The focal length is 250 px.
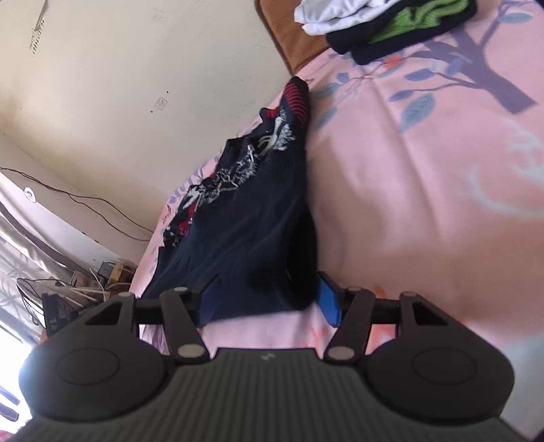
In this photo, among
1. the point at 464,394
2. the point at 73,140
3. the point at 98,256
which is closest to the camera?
the point at 464,394

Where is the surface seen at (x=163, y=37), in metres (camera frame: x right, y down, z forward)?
(-0.214, -0.385, 0.370)

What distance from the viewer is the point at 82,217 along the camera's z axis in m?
0.781

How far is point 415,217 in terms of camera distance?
0.398 ft

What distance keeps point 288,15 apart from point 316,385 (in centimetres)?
48.9

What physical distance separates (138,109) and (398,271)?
62.2 cm

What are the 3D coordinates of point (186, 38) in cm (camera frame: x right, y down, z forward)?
(-16.4, -37.2, 37.3)

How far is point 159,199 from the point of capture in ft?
2.383

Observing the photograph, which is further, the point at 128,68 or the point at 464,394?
the point at 128,68

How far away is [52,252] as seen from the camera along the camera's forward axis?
83.8 cm

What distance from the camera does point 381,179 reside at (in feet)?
0.500

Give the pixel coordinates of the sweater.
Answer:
(245, 238)

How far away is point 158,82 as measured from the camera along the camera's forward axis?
44.9 centimetres

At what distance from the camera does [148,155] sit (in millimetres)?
604

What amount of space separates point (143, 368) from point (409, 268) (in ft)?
0.381

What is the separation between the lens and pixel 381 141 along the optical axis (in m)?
0.171

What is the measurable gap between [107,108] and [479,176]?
0.717 metres

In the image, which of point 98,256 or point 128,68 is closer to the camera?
point 128,68
